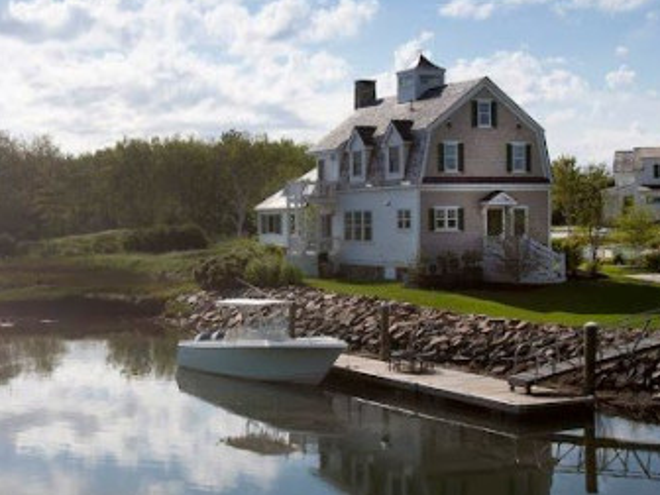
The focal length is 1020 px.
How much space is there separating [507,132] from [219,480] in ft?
98.5

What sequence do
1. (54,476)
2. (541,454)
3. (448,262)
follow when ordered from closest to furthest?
(54,476) → (541,454) → (448,262)

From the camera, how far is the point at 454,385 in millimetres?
32274

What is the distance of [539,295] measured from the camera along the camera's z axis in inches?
1715

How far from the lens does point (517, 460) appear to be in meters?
26.7

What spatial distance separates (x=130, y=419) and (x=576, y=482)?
12.7 meters

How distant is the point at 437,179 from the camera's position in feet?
156

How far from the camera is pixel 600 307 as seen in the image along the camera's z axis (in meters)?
40.9

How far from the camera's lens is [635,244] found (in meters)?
60.9

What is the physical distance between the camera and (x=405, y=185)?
158 ft

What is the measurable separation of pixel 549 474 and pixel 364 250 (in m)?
26.9

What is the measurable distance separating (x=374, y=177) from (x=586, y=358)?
20.7m

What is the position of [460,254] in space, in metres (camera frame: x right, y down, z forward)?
(5.87, 0.31, 48.05)

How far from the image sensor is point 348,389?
35723mm

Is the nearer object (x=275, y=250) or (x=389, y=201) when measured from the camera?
(x=389, y=201)

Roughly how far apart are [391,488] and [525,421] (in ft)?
24.9

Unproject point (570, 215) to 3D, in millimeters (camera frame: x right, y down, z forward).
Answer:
(15627, -2150, 69960)

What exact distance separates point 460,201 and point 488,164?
2344mm

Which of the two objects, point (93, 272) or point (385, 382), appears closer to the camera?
point (385, 382)

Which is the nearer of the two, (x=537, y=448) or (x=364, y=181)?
(x=537, y=448)

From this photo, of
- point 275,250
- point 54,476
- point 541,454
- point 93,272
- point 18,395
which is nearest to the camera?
point 54,476

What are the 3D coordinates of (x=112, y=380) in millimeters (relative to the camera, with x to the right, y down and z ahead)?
(-7857, 4812, 36501)

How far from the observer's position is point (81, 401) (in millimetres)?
31991
